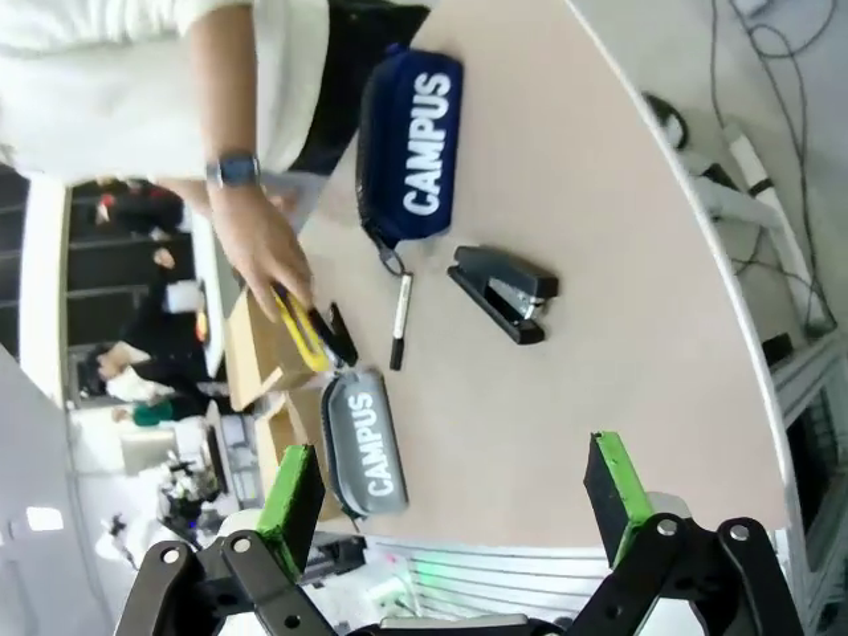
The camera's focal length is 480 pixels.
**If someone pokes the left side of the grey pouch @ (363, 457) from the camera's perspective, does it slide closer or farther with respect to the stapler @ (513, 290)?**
Closer.

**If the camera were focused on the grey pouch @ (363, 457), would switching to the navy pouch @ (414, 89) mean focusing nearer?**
Yes.

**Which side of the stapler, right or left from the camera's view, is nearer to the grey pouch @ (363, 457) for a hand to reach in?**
Left.

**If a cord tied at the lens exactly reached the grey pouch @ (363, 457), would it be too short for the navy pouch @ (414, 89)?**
No.

